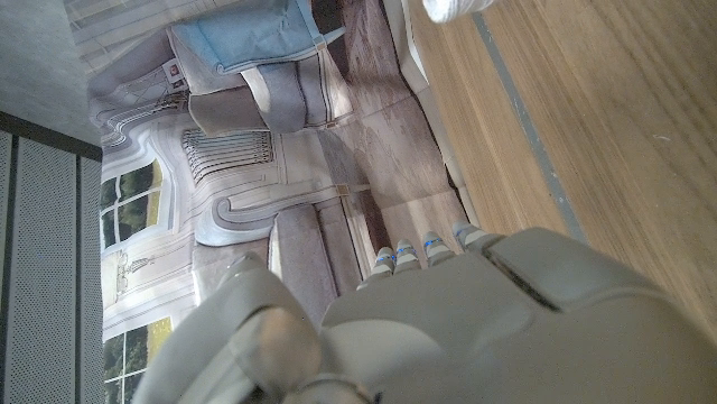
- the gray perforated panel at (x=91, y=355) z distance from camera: 1044 mm
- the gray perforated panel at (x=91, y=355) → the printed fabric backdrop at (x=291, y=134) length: 1290 mm
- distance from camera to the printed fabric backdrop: 583 mm
